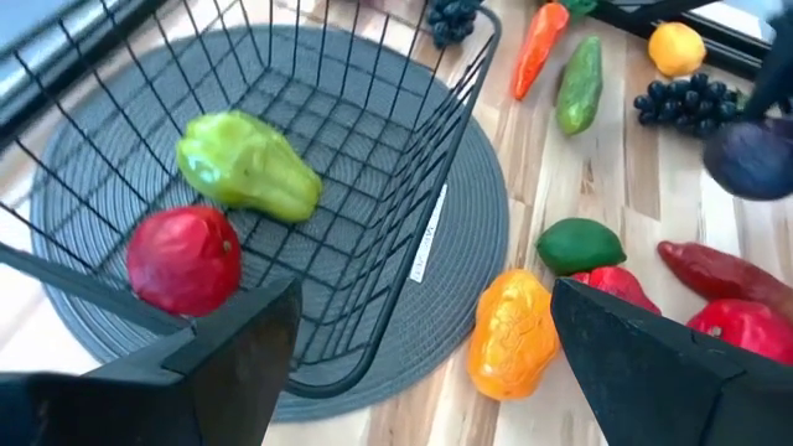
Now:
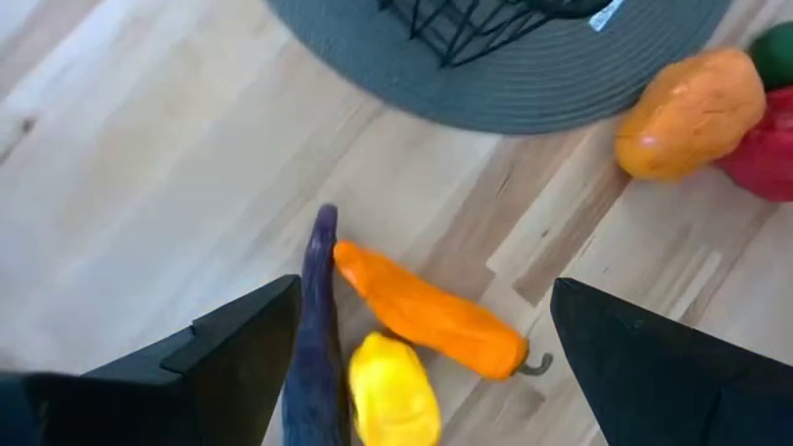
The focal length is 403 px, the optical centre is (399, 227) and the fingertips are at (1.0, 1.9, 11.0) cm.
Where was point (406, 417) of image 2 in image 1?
out of view
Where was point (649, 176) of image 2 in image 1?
[508, 399]
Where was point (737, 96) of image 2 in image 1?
[536, 313]
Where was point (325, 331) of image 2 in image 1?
out of view
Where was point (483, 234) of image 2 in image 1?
out of view
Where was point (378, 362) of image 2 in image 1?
out of view
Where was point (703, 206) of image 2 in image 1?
[571, 391]
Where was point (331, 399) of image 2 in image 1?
out of view
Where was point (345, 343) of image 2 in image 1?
out of view
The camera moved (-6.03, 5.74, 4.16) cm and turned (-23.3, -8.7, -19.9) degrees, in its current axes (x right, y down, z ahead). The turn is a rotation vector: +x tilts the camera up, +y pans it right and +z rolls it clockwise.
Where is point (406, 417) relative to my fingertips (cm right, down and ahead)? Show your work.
In image 1: out of view, so can't triangulate
Depth ≈ 20.1 cm
Right of the camera = (x - centre x) * depth / focal length = (406 - 399) * 20.1 / 403 = 0.3 cm
Down from the camera = (y - centre y) * depth / focal length = (417 - 227) * 20.1 / 403 = 9.5 cm
From the fingertips = (right, down, depth) - fingertips = (0.3, 9.5, 20.1) - (1.0, 1.9, 11.0) = (-0.7, 7.6, 9.1) cm
Would the fingertips close on that exact spot? no
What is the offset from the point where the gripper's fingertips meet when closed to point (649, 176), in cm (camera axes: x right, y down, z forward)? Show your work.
In image 1: (508, 399)
Lens distortion: small
Without the rotation = (508, 399) rotated by (23.3, 8.7, 19.9) degrees = (527, 267)
Disparity in x = 527 - 649 = -122 px
Pixels from centre = 527 - 399 = 128 px
Depth = (focal length * move right - pixels from centre * move ahead) / disparity = (403 * (-6.03) - 128 * 4.16) / (-122) = (-2430.09 - 532.48) / (-122) = -2962.57 / (-122) = 24.3 cm
Right of the camera ≈ 15.3 cm
Down from the camera ≈ -3.1 cm
From the fingertips = (right, down, depth) - fingertips = (15.3, -3.1, 24.3) - (1.0, 1.9, 11.0) = (14.3, -5.0, 13.3) cm
Would the fingertips close on that exact spot? no
